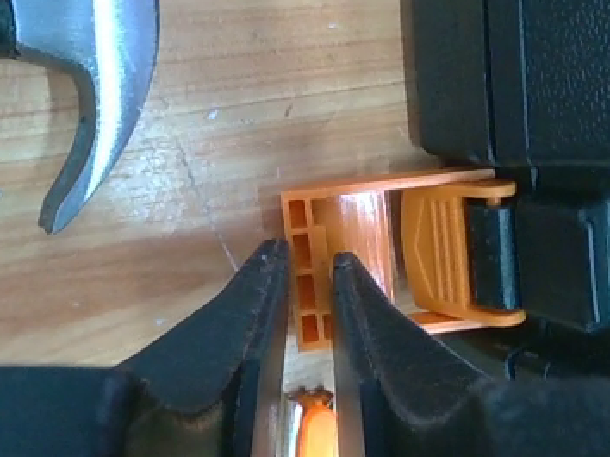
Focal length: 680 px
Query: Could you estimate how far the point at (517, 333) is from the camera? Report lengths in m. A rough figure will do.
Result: 0.15 m
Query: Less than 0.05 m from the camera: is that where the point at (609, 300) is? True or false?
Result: False
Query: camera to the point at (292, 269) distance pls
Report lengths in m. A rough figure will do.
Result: 0.14 m
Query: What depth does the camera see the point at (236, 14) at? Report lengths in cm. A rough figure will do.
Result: 14 cm
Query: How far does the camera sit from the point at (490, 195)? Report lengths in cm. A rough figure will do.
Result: 14 cm
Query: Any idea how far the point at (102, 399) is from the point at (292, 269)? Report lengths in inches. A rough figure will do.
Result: 4 in
